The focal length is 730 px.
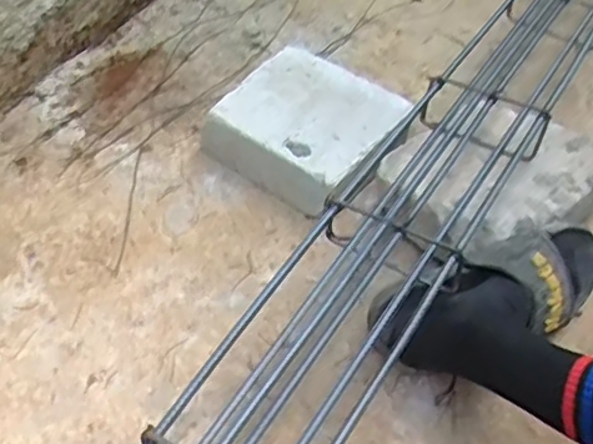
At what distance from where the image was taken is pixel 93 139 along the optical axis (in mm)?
1027

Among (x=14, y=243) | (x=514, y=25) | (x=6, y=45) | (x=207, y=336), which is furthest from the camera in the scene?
(x=514, y=25)

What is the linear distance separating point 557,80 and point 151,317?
25.96 inches

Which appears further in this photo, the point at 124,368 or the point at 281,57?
the point at 281,57

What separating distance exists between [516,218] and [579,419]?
0.268m

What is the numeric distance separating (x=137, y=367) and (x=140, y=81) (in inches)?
19.95

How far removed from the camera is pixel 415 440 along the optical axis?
0.746m

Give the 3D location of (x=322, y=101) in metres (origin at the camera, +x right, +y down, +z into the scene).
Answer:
(0.035, -0.163, 0.992)

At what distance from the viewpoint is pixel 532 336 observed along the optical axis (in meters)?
0.722

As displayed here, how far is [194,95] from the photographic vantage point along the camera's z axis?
1121 millimetres

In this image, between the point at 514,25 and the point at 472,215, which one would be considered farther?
the point at 514,25

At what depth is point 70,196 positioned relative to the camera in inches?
37.43

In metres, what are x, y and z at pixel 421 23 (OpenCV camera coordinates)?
(0.227, -0.363, 1.346)

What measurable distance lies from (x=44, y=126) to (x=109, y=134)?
9.4 centimetres

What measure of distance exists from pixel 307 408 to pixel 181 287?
0.211 m

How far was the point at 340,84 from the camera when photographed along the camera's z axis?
1.023m

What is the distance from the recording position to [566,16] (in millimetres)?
1210

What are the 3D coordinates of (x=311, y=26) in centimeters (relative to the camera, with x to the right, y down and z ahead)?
(2.7, -35.7, 133.9)

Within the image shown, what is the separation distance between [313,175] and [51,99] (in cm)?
44.0

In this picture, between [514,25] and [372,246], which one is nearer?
[372,246]

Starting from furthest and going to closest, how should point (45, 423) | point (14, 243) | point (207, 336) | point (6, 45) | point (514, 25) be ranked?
point (514, 25), point (6, 45), point (14, 243), point (207, 336), point (45, 423)

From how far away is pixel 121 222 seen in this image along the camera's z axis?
0.921 meters

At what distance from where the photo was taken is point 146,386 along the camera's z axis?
0.767 m
